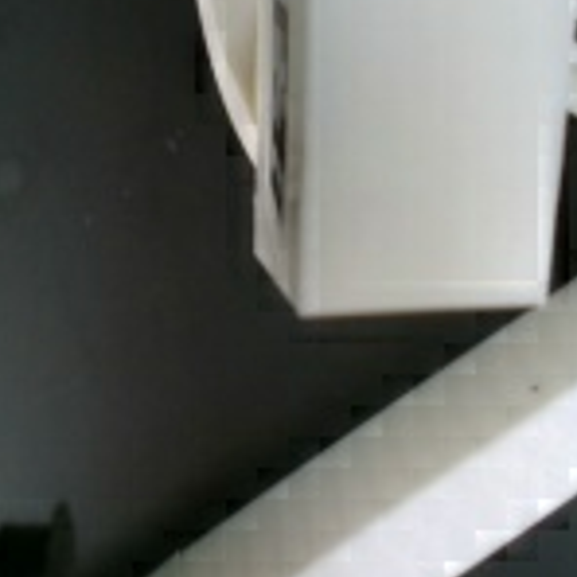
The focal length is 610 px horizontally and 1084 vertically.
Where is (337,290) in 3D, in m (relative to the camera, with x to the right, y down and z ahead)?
(0.007, 0.000, 0.082)

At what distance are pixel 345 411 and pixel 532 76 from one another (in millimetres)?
130

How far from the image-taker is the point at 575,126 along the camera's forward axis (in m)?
0.191

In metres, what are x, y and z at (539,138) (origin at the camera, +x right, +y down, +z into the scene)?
(0.033, -0.011, 0.081)

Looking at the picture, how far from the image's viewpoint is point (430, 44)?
0.254 ft

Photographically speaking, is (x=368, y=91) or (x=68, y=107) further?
(x=68, y=107)

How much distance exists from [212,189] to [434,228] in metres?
0.110

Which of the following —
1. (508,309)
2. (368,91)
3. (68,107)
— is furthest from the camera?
(508,309)

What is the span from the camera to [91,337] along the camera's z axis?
7.43 inches

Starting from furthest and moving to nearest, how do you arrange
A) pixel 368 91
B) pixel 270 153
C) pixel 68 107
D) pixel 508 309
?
pixel 508 309
pixel 68 107
pixel 270 153
pixel 368 91

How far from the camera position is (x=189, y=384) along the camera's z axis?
195 millimetres

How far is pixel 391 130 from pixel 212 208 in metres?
0.111

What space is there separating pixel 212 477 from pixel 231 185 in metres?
0.056

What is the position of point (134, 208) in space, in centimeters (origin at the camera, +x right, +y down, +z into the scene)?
(-4.5, -1.3, 18.2)

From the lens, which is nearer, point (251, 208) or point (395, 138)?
point (395, 138)

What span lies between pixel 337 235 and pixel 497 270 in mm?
22

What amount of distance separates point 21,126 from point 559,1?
14.5 centimetres

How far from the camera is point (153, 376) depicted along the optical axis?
0.193 metres

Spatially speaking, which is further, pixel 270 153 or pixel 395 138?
pixel 270 153

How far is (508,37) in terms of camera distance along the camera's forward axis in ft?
0.257

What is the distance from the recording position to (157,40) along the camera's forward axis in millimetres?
172

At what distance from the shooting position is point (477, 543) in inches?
7.15

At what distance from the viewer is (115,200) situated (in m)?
0.181
